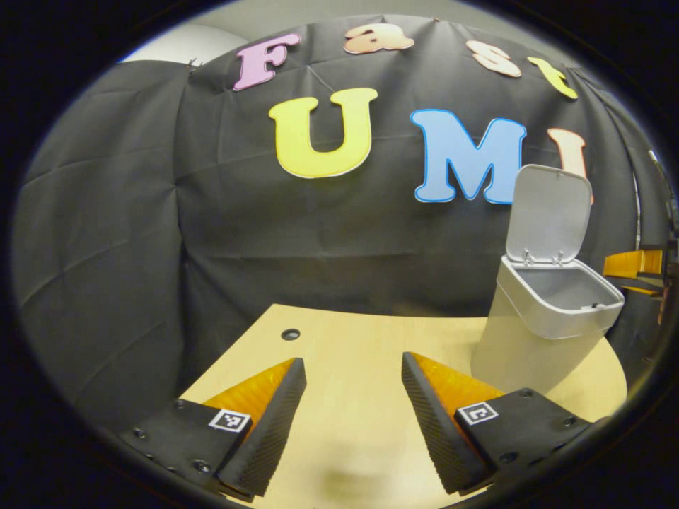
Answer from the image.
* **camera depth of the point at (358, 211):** 665 mm
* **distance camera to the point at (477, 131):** 498 mm
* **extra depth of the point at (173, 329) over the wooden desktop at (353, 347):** 212 mm
